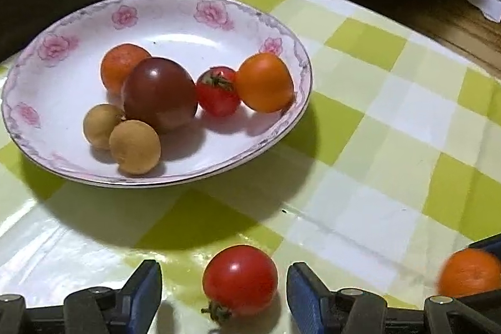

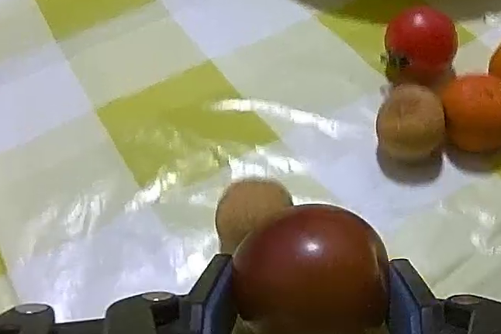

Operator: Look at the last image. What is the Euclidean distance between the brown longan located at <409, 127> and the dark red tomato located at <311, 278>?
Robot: Roughly 3.4 inches.
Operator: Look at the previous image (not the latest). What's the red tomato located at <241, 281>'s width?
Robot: About 1.1 inches.
